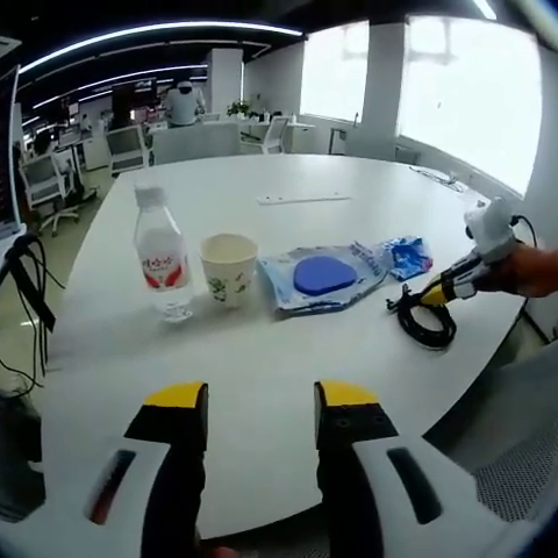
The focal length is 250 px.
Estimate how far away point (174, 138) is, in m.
1.013
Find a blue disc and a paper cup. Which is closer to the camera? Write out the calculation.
Blue disc: pixel (320, 273), depth ≈ 37.1 cm
Paper cup: pixel (227, 255), depth ≈ 32.0 cm
Depths: 32.0 < 37.1
Closer: paper cup
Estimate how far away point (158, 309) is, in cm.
29.0
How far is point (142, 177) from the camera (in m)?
0.814
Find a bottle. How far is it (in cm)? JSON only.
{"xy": [159, 243], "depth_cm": 22.8}
